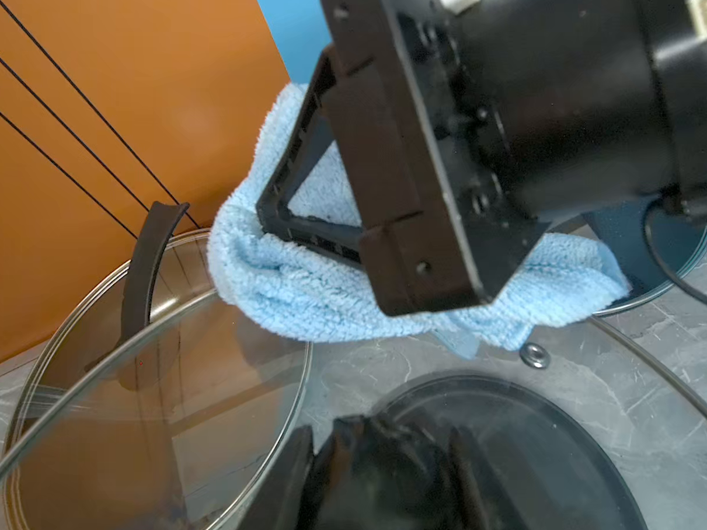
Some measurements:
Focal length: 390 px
how far past point (264, 157) is point (613, 484), depth-wise
Roughly is fine. About 0.17 meters.
Depth to point (136, 301), please. Roughly is fine. About 0.37 meters.
What distance separates point (281, 208) from the camera? Roughly is fine. About 0.15 meters.
